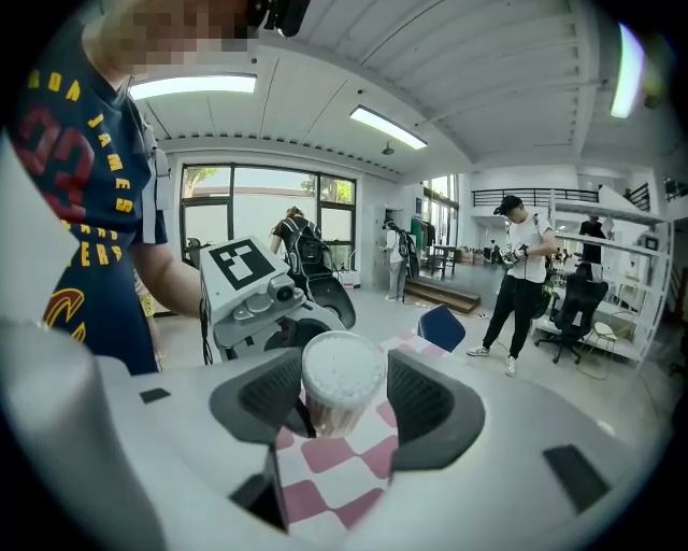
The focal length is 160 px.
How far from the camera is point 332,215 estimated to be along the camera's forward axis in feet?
11.871

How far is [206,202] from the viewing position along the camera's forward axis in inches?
92.11

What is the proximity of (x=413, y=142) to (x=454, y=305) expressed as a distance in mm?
2635

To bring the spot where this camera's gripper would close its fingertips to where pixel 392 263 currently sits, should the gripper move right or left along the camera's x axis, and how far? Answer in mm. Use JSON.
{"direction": "right", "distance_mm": 926}

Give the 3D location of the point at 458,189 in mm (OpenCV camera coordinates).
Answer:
(3835, -2766, 4450)

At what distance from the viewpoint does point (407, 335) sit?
0.611m

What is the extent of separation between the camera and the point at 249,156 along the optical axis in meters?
2.258

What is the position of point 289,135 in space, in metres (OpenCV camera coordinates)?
(-0.912, -2.303, 2.171)

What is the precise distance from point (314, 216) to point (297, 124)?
6.044ft

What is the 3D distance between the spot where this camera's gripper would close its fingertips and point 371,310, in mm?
2716

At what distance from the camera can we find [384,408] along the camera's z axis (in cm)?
31.2

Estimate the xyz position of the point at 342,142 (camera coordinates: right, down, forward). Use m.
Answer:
(-0.032, -2.366, 2.502)

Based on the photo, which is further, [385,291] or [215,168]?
[385,291]

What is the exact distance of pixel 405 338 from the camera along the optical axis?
0.592 meters

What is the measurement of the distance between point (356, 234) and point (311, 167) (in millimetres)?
1825

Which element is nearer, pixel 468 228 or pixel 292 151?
pixel 292 151

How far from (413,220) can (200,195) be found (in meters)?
4.941

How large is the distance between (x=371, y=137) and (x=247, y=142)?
2.106 metres

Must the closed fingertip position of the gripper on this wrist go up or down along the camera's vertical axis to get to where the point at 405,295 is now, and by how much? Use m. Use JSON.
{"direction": "down", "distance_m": 0.439}

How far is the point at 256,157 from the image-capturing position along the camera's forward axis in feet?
7.622

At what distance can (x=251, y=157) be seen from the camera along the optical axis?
2.281 m

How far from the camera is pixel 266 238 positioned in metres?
3.048

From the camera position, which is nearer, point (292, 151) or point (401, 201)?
point (292, 151)

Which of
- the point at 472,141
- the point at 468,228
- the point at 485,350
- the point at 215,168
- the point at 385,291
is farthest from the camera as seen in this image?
the point at 468,228

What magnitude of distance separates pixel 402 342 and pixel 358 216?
11.721ft

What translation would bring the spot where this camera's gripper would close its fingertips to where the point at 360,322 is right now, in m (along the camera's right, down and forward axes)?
(0.252, 0.689, 2.240)

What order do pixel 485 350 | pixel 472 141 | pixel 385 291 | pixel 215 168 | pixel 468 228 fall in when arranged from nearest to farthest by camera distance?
pixel 485 350
pixel 472 141
pixel 215 168
pixel 385 291
pixel 468 228
